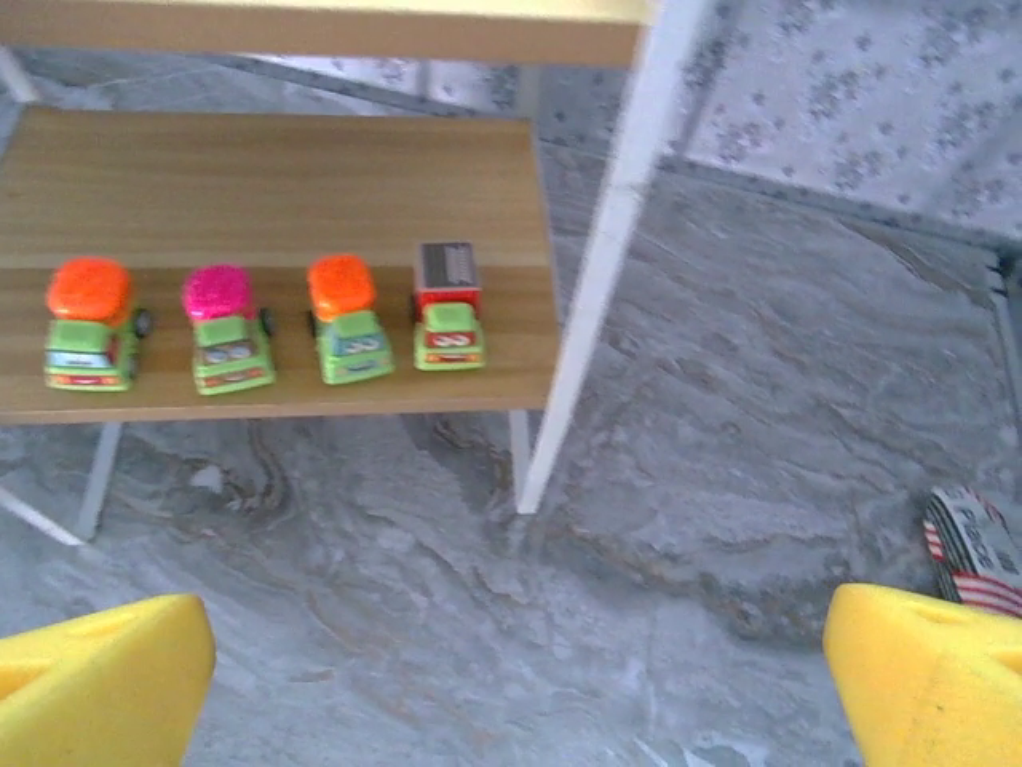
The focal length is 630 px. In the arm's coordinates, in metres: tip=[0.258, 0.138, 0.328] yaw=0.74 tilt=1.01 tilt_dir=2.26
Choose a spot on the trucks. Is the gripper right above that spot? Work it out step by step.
Trucks: at (347, 321)
Going straight down, the gripper lands at: (478, 739)
Gap right in the picture ≈ -0.060 m
Gap up in the picture ≈ 0.144 m
Picture right, in the arm's axes = (cos(yaw), sin(yaw)) = (cos(0.74), sin(0.74)) = (0.738, 0.674)
Picture up, in the arm's axes = (-sin(yaw), cos(yaw)) = (-0.674, 0.738)
Move = gap right × picture right + gap up × picture up = -0.060 × (0.738, 0.674) + 0.144 × (-0.674, 0.738) = (-0.141, 0.066) m
Goal = tip + move = (0.258, 0.138) + (-0.141, 0.066) = (0.117, 0.204) m
Distance to move = √((-0.141)² + 0.066²) = 0.156 m
Lined up (within 0.02 m)? 0.156 ≥ 0.02, so no
